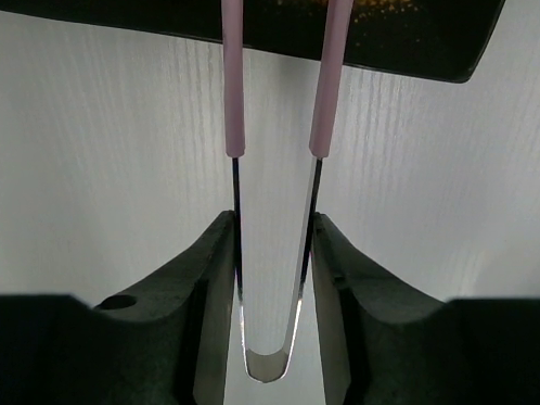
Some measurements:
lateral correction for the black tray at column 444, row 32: 2.4 inches to the right.
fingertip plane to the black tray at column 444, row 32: 2.2 inches.
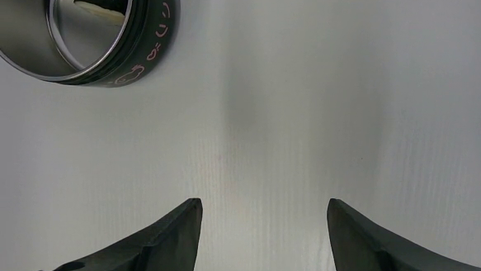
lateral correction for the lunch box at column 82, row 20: 5.9 inches to the left.
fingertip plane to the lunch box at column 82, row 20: 7.1 inches.
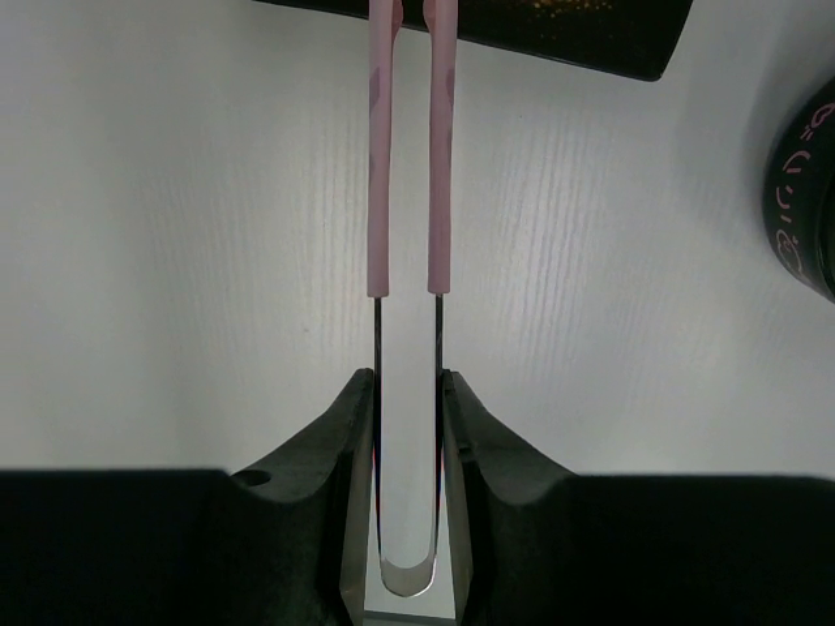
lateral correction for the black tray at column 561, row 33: 2.2 inches to the right.
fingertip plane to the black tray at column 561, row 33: 5.1 inches.
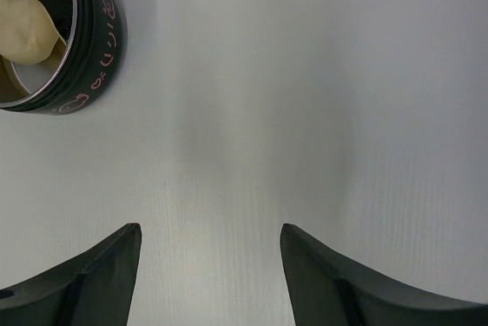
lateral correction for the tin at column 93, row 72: 3.3 inches to the left.
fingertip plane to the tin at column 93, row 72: 5.5 inches.
